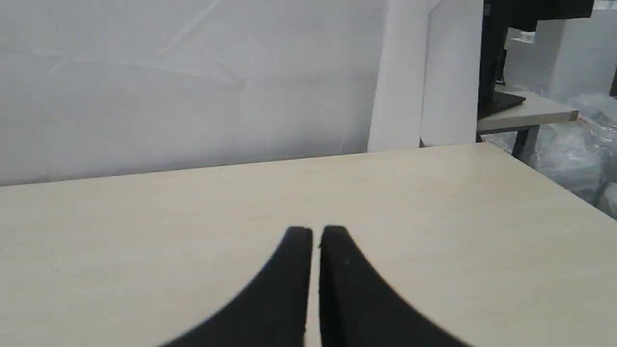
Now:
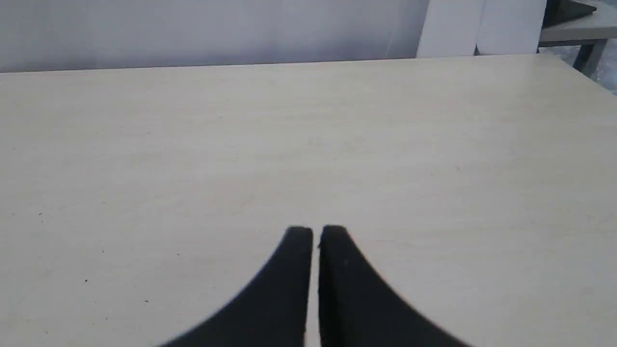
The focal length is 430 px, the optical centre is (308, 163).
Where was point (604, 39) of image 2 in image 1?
[537, 125]
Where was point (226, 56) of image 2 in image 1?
[187, 159]
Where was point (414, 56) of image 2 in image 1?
[365, 150]
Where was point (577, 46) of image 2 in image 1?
[514, 132]
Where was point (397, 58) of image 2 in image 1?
[351, 152]
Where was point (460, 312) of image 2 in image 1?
out of view
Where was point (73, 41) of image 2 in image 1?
[34, 153]
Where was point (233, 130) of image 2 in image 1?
[194, 233]
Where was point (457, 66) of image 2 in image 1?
[406, 157]
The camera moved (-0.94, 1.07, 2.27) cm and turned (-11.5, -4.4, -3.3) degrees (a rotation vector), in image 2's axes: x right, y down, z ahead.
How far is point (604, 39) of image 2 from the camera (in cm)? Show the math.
Same point in image 1: (537, 125)
Lens distortion: small
Corrected for the turn = (537, 125) rotated by (11.5, 4.4, 3.3) degrees = (596, 47)
Parallax in x = 596 - 604 = -8 px, too small to triangulate
Depth by eye ≈ 105.8 cm
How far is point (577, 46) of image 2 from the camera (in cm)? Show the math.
Same point in image 1: (514, 132)
Lens distortion: small
Corrected for the turn = (514, 132) rotated by (11.5, 4.4, 3.3) degrees = (568, 54)
Parallax in x = 568 - 577 = -9 px, too small to triangulate
Depth by eye ≈ 106.4 cm
